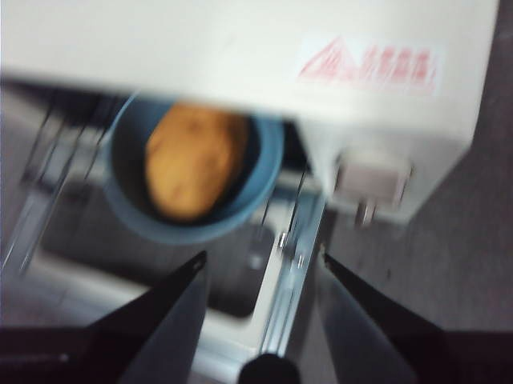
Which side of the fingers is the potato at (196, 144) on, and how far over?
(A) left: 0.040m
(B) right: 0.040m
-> (A) left: 0.040m
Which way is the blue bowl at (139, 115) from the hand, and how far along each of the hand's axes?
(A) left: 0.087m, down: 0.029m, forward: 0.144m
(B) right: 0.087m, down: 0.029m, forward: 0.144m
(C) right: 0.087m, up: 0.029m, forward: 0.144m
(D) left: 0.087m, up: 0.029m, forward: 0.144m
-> (D) left: 0.087m, up: 0.029m, forward: 0.144m
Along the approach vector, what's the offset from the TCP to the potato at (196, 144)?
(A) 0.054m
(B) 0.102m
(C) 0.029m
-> (B) 0.102m
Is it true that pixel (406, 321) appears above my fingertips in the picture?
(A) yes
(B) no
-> (B) no
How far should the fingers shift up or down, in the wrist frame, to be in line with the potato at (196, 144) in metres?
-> up: 0.019m
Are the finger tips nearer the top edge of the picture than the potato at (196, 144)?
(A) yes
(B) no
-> (B) no
